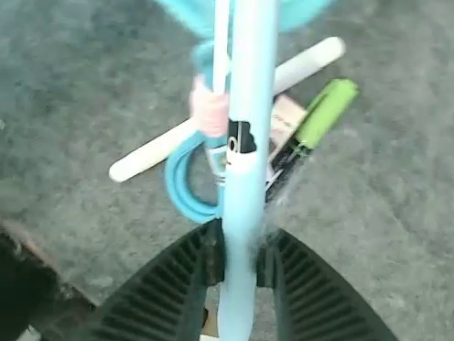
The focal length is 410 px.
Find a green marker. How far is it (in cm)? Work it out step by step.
Location: (325, 109)
Opposite edges: (296, 130), (316, 146)
Size in pixels = sqrt((316 - 296)^2 + (146 - 130)^2) = 26 px
Actual size: about 1.4 cm
Depth = focal length * actual size / size in pixels = 410 * 1.4 / 26 = 22.1 cm
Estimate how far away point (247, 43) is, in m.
0.107
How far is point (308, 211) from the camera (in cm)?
24.3
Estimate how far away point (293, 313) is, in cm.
9.5
